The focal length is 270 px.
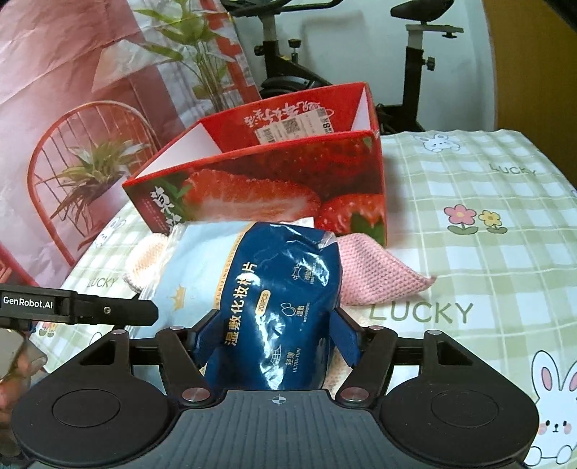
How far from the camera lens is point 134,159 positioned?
2.199ft

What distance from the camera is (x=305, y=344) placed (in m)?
0.134

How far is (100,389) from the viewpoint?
1.97 inches

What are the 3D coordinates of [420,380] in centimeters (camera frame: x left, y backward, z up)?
(-3.6, -5.5, -3.2)

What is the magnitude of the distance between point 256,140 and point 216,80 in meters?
0.584

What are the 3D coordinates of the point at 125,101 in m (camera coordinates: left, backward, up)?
(0.431, -0.587, 0.425)

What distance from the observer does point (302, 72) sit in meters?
0.928

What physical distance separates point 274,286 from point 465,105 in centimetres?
127.7

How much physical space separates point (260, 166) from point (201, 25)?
0.890 m

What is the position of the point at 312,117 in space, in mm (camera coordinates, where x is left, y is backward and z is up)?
(-57, -392, 216)

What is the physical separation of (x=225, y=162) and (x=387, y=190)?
0.718 ft

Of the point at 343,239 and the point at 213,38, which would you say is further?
the point at 213,38

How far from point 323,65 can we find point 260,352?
4.501ft

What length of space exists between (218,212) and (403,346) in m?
0.249

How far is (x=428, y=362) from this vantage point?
0.063 m

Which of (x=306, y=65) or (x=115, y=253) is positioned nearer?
(x=115, y=253)

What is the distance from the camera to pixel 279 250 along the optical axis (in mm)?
167

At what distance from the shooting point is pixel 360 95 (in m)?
0.345

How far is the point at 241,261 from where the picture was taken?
0.547 ft

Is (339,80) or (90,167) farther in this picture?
(339,80)

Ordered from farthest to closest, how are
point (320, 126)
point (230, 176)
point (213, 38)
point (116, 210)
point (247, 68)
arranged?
point (247, 68) → point (213, 38) → point (116, 210) → point (320, 126) → point (230, 176)

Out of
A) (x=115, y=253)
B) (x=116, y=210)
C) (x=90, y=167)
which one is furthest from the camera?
(x=116, y=210)

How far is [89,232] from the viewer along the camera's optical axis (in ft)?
1.981
